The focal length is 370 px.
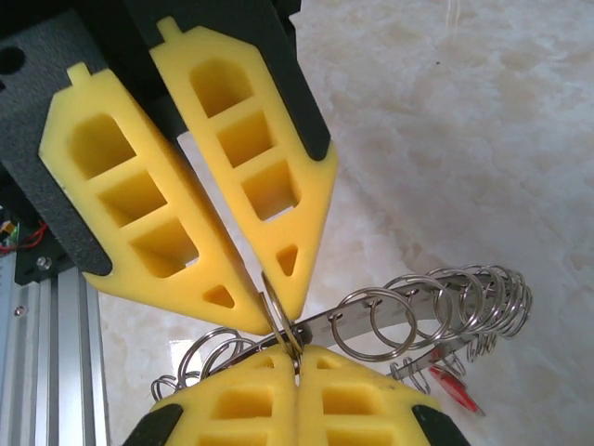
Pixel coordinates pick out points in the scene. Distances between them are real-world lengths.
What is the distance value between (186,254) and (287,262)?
26mm

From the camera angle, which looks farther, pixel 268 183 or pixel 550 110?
pixel 550 110

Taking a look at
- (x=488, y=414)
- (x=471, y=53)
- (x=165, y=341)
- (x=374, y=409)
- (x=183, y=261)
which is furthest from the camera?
(x=471, y=53)

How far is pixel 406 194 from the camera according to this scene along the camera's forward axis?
337mm

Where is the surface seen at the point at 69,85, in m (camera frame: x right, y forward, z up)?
(-0.044, 0.069, 0.027)

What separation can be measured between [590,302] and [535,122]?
183mm

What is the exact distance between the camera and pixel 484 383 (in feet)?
0.797

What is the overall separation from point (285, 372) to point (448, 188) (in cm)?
29.9

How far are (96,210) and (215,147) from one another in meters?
0.026

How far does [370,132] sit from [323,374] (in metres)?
0.348

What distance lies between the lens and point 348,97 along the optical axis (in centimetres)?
42.6

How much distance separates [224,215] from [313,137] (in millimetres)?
300

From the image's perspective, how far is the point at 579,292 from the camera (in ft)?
0.858

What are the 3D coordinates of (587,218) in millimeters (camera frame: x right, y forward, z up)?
(233, 289, 7)

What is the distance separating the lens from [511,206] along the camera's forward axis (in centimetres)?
30.8

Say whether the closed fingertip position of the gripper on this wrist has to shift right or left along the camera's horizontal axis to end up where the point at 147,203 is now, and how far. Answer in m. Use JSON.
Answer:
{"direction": "left", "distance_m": 0.033}

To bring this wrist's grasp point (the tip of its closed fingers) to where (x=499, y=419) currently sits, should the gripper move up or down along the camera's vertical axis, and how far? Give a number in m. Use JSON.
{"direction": "down", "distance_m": 0.088}

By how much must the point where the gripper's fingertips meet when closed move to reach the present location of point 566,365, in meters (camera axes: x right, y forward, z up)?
(0.178, 0.146, -0.056)

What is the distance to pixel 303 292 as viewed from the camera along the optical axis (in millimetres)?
80

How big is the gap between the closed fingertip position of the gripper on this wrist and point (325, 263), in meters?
0.224

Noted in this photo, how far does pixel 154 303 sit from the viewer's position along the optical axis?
0.074 metres

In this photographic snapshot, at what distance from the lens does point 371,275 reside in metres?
0.301

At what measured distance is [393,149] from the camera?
36.9 centimetres

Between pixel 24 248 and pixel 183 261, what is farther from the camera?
pixel 24 248

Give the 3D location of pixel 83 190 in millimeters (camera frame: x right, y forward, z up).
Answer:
(-41, 70, 7)

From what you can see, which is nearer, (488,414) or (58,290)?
(488,414)

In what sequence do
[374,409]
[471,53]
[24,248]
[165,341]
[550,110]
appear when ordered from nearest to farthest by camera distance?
[374,409] → [165,341] → [550,110] → [24,248] → [471,53]
